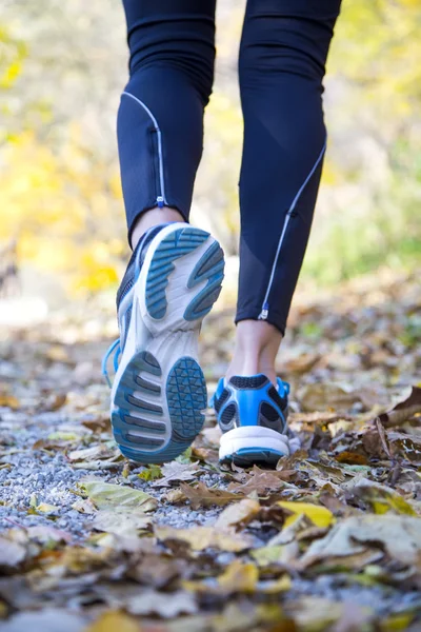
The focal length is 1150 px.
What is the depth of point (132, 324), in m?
1.194
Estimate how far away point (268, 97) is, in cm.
134.1
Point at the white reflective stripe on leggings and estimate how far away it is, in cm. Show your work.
Position in the image: (282, 237)
Endpoints: (259, 319), (326, 140)
Size in the image = √((326 − 259)² + (319 − 140)²) = 191 px
Real size ≈ 22.1 cm
Depth = focal length × real size ÷ size in the image = 1150 × 22.1 ÷ 191 = 133.1 cm
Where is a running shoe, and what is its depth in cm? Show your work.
Position in the image: (162, 342)
Endpoints: (145, 462), (179, 222)
Size in the image = √((179 − 145)² + (462 − 222)²) = 242 px
Real size ≈ 25.3 cm
Depth = focal length × real size ÷ size in the image = 1150 × 25.3 ÷ 242 = 120.2 cm
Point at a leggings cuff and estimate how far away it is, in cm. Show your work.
Position in the image: (151, 208)
Endpoints: (127, 225), (180, 205)
Size in the image = √((180 − 127)² + (225 − 205)²) = 57 px
Real size ≈ 6.2 cm
Depth = focal length × real size ÷ size in the image = 1150 × 6.2 ÷ 57 = 125.1 cm
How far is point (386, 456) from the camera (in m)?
1.362
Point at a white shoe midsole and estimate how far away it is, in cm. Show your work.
Position in the image: (163, 330)
Endpoints: (142, 450), (182, 224)
Size in the image = √((182 − 142)² + (450 − 224)²) = 230 px
Real size ≈ 23.8 cm
Depth = focal length × real size ÷ size in the image = 1150 × 23.8 ÷ 230 = 119.0 cm
